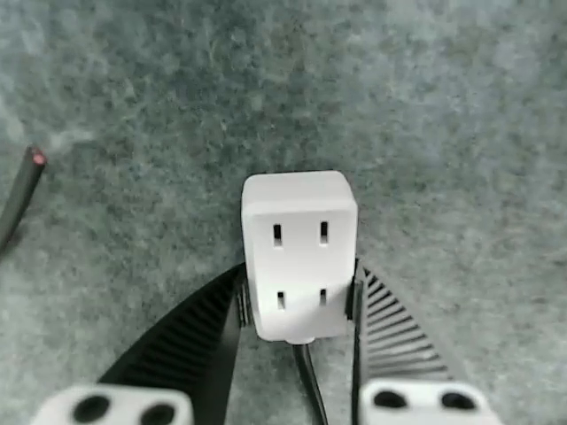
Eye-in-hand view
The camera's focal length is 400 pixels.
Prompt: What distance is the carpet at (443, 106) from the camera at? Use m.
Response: That's 0.112 meters.

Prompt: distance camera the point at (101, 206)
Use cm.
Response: Estimated at 12.5 centimeters.

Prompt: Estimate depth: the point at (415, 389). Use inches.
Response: The camera is 3.0 inches from the point at (415, 389).

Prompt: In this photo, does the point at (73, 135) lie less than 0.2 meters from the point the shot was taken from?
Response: Yep.

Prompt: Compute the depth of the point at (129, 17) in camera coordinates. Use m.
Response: Roughly 0.103 meters from the viewpoint.

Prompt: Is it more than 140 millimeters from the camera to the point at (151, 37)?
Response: Nope.

